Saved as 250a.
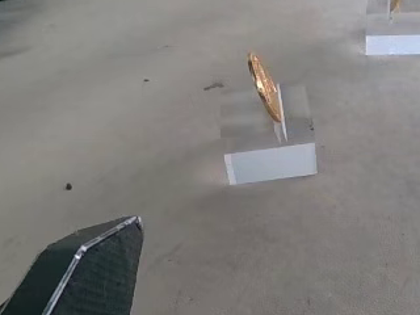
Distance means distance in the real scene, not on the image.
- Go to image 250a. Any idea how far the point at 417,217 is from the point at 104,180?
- 107 mm.
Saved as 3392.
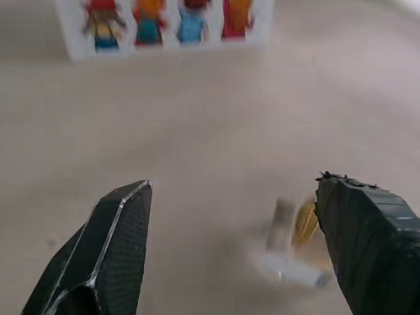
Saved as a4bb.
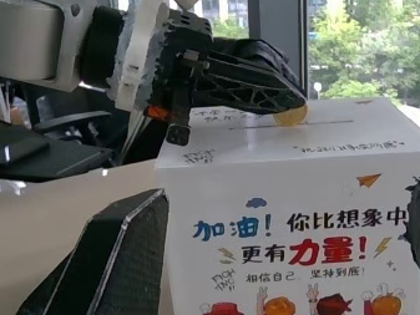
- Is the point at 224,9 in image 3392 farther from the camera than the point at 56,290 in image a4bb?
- Yep.
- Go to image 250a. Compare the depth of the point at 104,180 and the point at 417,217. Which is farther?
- The point at 104,180.
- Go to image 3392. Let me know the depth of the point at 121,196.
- 81 mm.
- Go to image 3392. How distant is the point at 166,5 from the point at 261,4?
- 72 mm.
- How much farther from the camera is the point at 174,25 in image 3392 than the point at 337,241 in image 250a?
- 98 mm.
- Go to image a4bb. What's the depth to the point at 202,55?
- 268 mm.
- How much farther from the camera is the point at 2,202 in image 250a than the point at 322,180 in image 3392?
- 86 mm.
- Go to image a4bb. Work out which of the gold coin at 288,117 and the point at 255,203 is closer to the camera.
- The point at 255,203.
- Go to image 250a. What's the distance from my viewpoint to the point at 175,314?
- 140 mm.
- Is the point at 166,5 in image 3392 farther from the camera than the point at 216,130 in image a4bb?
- Nope.
